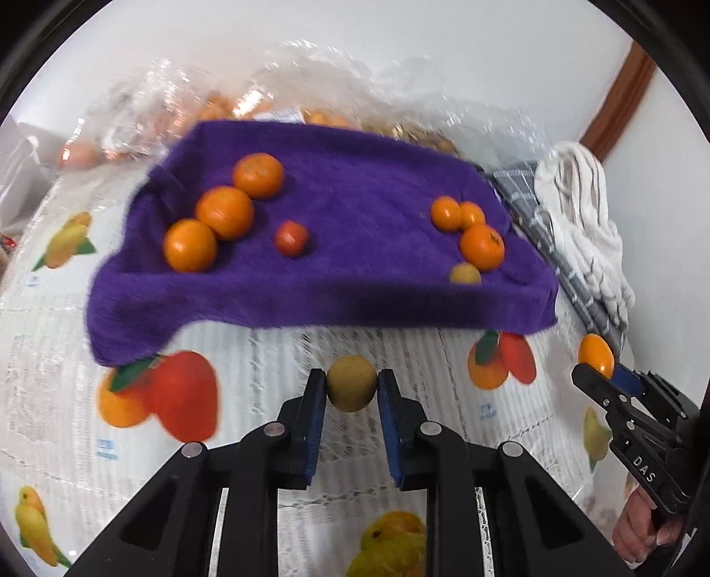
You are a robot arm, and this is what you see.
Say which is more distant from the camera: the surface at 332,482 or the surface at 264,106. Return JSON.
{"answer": "surface at 264,106"}
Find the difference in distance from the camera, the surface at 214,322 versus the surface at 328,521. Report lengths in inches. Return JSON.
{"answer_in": 1.5}
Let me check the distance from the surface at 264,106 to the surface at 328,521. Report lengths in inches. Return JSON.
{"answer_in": 14.8}
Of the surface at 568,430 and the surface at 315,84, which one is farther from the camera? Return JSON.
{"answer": "surface at 315,84"}
